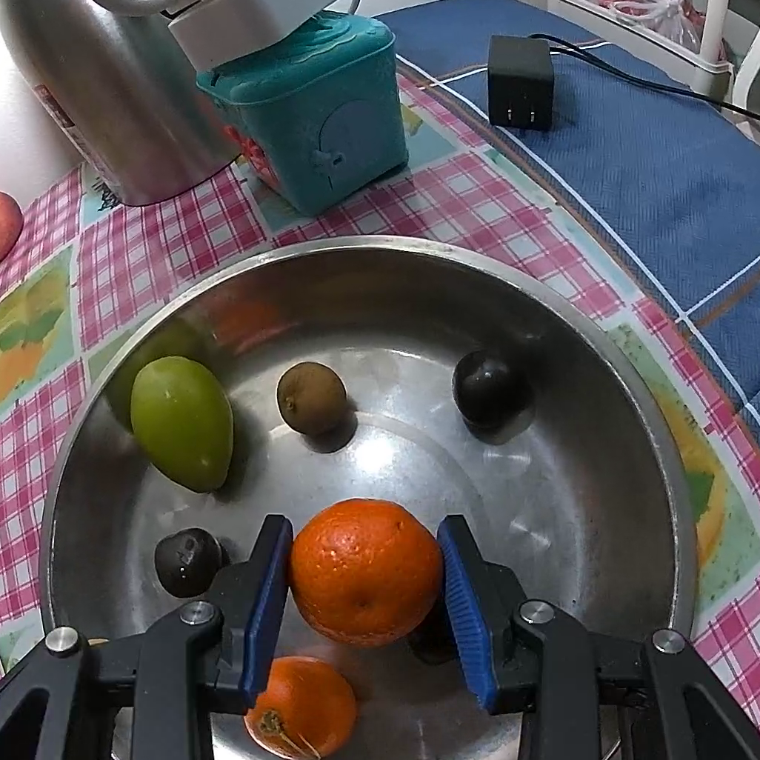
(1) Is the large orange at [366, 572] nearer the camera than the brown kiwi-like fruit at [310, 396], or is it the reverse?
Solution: large orange
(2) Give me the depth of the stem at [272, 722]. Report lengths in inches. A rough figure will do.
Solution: 4
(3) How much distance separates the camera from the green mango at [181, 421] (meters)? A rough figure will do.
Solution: 0.15
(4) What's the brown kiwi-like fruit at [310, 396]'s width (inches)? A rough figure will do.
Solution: 1
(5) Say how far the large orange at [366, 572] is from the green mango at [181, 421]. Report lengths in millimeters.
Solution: 91
